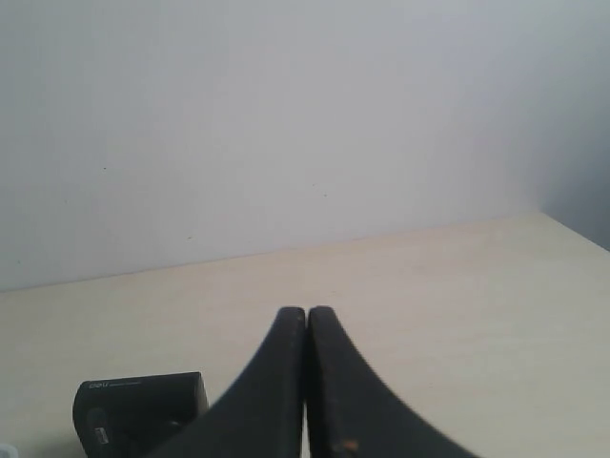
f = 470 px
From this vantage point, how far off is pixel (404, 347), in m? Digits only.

0.486

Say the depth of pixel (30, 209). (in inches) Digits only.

26.7

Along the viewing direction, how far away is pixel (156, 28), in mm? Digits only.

583

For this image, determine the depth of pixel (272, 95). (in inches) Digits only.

24.8

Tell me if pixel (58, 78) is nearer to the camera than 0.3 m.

No.

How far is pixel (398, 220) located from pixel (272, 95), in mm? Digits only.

274

